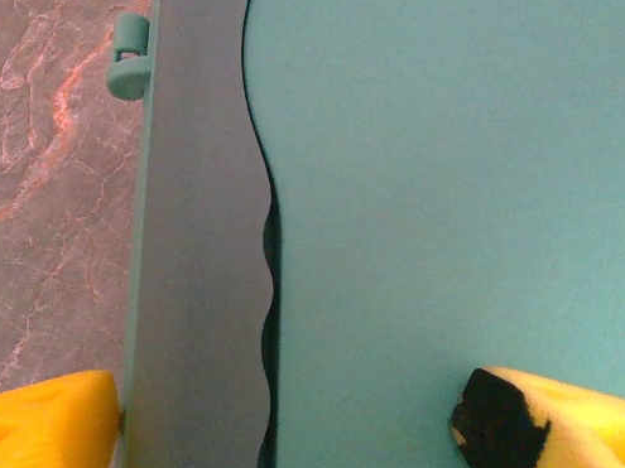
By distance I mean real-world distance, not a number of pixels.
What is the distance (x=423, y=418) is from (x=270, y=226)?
0.145ft

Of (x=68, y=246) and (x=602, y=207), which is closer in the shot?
(x=602, y=207)

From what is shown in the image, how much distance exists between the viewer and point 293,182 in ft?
0.291

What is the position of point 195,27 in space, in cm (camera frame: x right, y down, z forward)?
(-2.1, -3.7, 8.6)

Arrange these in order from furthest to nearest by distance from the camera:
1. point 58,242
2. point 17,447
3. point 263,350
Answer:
point 58,242
point 263,350
point 17,447

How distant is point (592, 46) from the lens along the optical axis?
0.351 feet

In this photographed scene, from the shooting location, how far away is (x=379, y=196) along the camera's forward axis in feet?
0.304

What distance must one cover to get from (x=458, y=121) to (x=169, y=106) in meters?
0.055

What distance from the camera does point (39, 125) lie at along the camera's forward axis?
0.729 ft

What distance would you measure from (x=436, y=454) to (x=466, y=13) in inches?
3.39

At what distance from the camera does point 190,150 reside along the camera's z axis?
84mm

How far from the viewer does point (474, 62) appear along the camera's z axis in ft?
0.328

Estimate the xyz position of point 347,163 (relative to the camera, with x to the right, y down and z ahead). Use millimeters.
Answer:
(6, -13, 92)

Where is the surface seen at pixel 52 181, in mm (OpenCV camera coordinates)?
(-120, -24, 221)

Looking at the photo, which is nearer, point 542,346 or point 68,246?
point 542,346

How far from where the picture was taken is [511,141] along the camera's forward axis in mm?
100

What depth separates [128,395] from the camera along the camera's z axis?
0.081m

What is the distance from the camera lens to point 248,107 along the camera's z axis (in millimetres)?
88

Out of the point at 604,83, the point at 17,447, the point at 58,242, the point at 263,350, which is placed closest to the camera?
the point at 17,447

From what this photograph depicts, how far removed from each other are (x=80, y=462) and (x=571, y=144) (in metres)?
0.109
